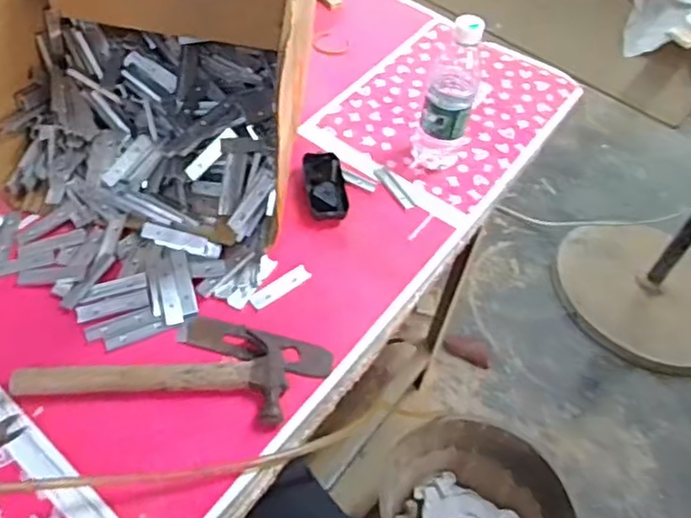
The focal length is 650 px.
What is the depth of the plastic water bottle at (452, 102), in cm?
85.4
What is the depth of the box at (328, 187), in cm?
87.6
